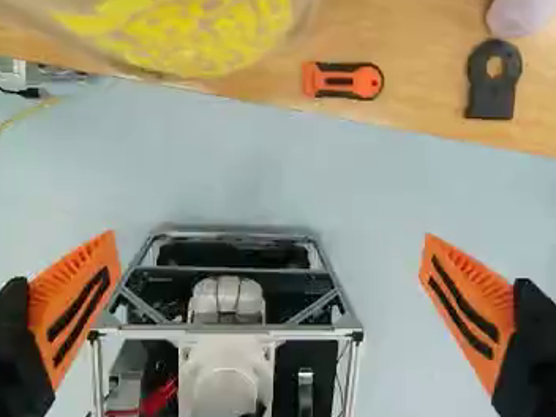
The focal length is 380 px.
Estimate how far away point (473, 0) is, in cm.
49.4
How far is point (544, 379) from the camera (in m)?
0.105
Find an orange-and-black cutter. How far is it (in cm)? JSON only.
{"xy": [343, 82], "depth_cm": 49.7}
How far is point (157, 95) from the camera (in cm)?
118.1
